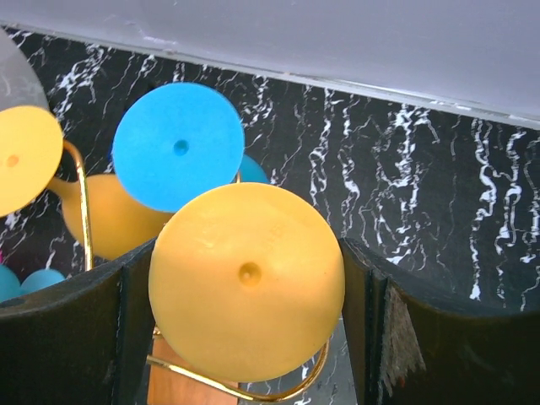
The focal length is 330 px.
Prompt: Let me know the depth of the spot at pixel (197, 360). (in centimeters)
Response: About 11.5 cm

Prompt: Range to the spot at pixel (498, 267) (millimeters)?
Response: About 495 mm

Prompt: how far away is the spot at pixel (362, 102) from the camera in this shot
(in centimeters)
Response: About 57.9 cm

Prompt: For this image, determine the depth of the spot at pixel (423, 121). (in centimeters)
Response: About 56.7 cm

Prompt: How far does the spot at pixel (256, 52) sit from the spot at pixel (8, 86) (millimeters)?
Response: About 382 mm

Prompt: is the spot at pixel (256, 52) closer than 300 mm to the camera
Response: No

